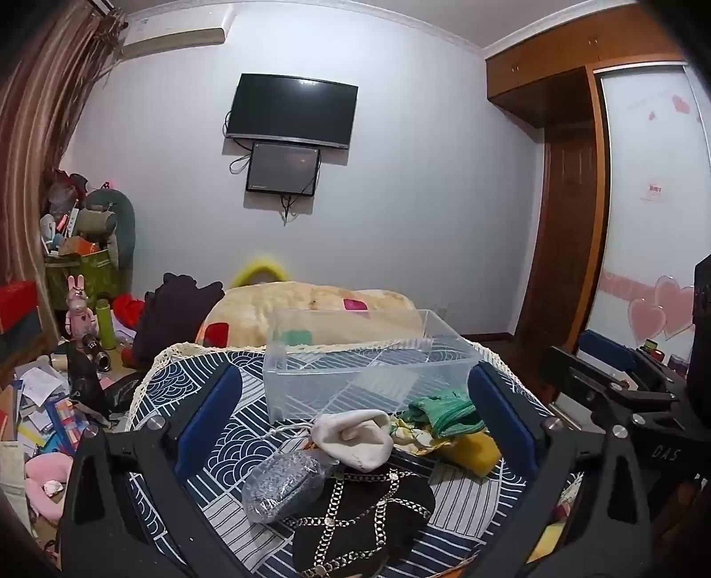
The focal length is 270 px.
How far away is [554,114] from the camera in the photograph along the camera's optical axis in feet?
4.642

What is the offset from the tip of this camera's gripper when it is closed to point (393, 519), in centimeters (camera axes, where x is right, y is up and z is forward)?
(2.6, -12.5, 0.6)

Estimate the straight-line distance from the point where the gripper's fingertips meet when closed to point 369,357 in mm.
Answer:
303

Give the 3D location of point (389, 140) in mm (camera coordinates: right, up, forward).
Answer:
(207, 931, 1545)

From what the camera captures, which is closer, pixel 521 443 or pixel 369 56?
pixel 521 443

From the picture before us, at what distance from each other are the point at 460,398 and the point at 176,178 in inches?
68.34

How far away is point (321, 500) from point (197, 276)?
1.632 m

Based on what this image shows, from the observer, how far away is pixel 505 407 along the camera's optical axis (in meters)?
0.077

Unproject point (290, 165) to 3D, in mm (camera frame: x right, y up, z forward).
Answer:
(-365, 676, 1381)

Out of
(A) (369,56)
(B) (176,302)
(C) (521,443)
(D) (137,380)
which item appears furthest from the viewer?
(A) (369,56)

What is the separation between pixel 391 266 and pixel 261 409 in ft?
5.134

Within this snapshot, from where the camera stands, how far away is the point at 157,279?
4.578ft

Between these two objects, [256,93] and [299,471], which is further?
[256,93]

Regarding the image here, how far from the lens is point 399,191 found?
5.440 feet

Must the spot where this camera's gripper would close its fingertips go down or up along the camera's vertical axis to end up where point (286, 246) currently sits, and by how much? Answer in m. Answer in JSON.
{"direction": "up", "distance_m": 0.278}

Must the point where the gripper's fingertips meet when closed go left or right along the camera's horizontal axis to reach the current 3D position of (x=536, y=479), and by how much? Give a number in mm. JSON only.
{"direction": "right", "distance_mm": 45}

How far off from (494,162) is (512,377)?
1978mm

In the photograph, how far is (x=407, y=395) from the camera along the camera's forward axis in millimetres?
295

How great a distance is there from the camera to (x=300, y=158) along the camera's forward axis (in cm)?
138.3

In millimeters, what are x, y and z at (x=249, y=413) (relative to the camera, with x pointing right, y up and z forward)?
(-124, -146, 275)

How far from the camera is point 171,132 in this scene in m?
1.171

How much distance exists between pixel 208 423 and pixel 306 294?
2.708 feet

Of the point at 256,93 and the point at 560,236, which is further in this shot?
the point at 560,236

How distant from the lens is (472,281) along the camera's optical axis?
2001 mm

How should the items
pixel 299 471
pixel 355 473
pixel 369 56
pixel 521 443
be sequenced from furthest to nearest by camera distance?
pixel 369 56 > pixel 355 473 > pixel 299 471 > pixel 521 443

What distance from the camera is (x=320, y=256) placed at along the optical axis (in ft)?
5.406

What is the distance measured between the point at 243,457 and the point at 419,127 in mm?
1905
